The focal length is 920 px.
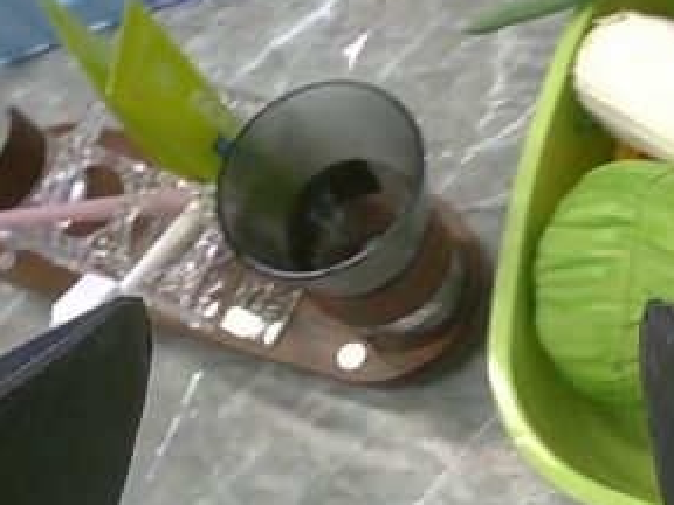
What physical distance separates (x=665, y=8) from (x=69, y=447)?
1.206 feet

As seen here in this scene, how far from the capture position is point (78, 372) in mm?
124

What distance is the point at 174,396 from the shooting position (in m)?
0.484

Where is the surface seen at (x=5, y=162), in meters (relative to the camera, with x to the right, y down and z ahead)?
(-0.163, -0.045, 0.469)

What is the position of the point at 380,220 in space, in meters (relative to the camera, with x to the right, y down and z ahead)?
(0.020, -0.015, 0.420)

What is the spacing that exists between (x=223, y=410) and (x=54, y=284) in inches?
4.70

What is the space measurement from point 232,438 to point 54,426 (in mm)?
353

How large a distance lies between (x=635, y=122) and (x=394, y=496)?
0.649 ft

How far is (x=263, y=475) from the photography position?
1.474ft

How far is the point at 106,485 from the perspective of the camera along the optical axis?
5.29 inches

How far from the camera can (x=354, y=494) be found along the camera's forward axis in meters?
0.429

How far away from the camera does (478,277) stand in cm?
43.1

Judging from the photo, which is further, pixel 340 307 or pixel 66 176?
pixel 66 176

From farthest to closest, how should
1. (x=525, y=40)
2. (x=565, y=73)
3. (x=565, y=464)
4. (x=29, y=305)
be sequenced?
1. (x=29, y=305)
2. (x=525, y=40)
3. (x=565, y=73)
4. (x=565, y=464)

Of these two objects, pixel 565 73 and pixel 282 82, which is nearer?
pixel 565 73

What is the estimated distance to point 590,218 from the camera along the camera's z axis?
333mm

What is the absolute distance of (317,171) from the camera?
1.273 ft

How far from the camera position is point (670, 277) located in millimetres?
317

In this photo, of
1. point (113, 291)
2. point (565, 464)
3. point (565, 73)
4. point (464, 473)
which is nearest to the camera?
point (565, 464)

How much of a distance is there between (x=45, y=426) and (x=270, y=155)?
0.865 ft

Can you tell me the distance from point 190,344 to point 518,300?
0.668 feet

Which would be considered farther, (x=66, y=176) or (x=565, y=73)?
(x=66, y=176)

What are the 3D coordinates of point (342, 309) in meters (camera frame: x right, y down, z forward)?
(0.003, 0.023, 0.370)
